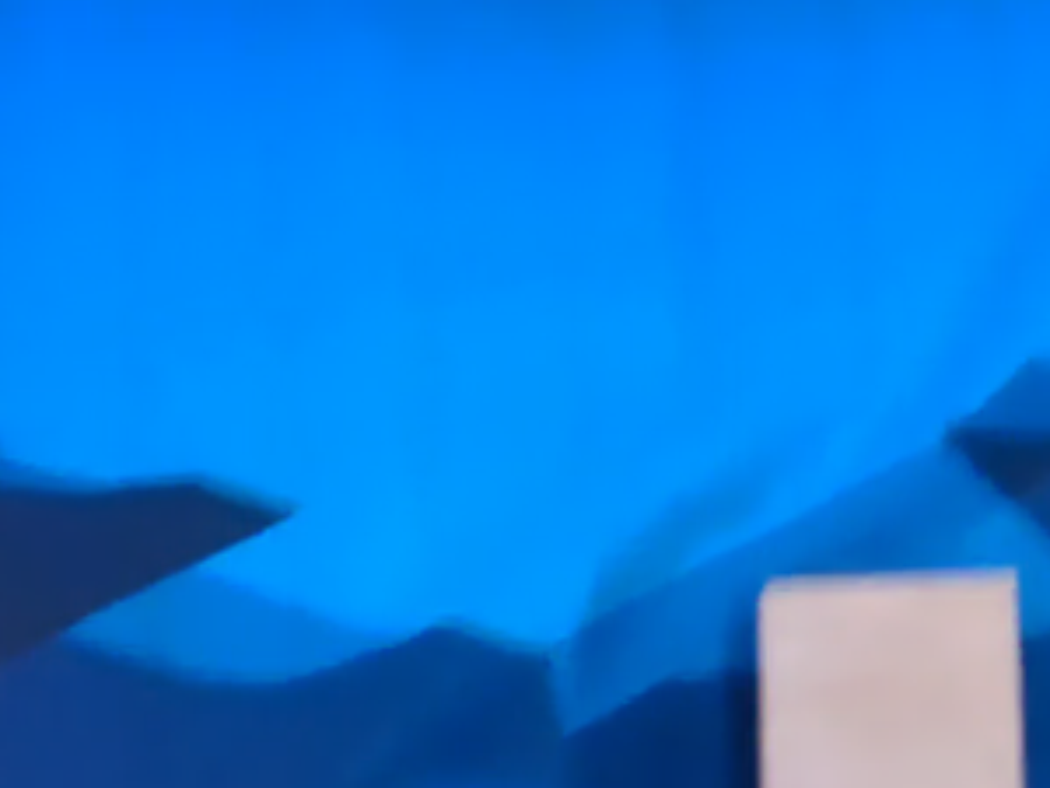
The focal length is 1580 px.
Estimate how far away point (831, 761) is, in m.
0.37
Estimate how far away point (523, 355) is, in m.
0.44
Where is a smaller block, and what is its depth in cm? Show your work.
Position in the image: (887, 649)
Edge pixels: (760, 713), (1019, 706)
Span in the image = √((1019 − 760)² + (713 − 706)²) = 259 px
Actual span ≈ 6.1 cm
Depth = focal length × actual span ÷ span in the image = 1580 × 6.1 ÷ 259 = 37.2 cm
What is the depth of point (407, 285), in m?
0.44
